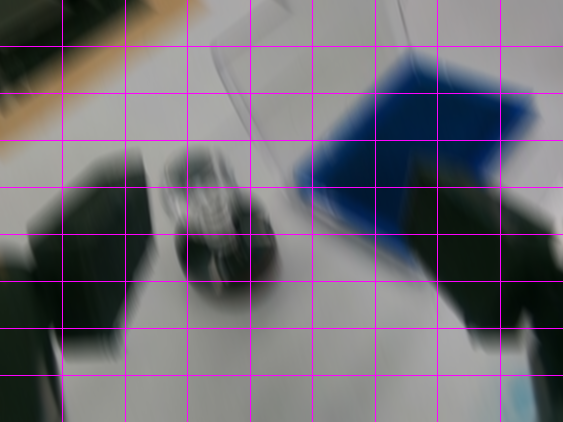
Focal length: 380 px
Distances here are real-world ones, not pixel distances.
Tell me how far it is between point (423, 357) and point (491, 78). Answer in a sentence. The direct distance between point (423, 357) and point (491, 78) works out to 20.6 cm.
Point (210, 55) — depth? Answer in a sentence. Point (210, 55) lies at roughly 33.6 cm from the camera.
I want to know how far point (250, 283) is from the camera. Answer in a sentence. The camera sees point (250, 283) at a depth of 19.5 cm.
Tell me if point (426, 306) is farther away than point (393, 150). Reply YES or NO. NO.
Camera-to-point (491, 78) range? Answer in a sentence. Point (491, 78) appears at a camera distance of 27.7 cm.
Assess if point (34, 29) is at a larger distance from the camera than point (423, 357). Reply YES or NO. YES.
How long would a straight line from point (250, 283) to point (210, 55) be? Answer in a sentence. Between point (250, 283) and point (210, 55), the distance is 23.0 cm.
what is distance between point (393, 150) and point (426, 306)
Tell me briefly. Straight-line distance, point (393, 150) to point (426, 306): 9.2 cm.
